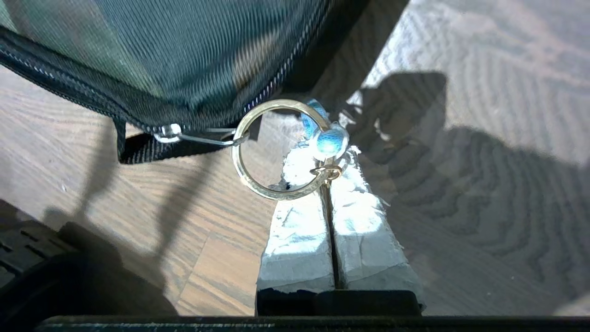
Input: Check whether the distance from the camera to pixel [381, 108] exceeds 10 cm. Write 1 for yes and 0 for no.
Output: 1
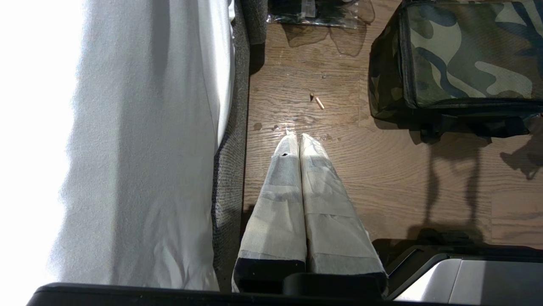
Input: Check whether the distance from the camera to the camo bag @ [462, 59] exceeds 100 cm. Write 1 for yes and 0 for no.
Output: 0
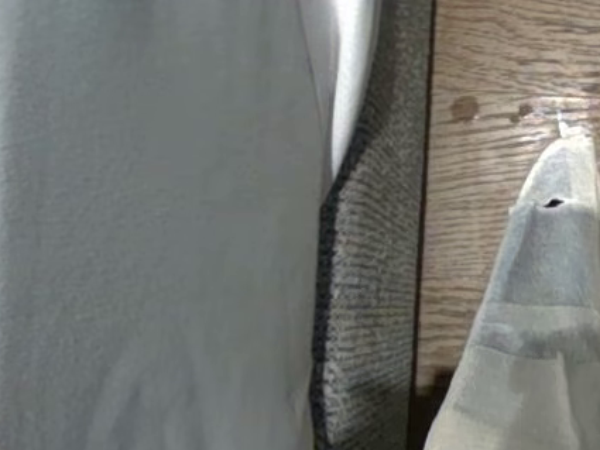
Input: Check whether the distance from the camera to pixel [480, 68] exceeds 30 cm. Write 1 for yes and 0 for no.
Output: 1
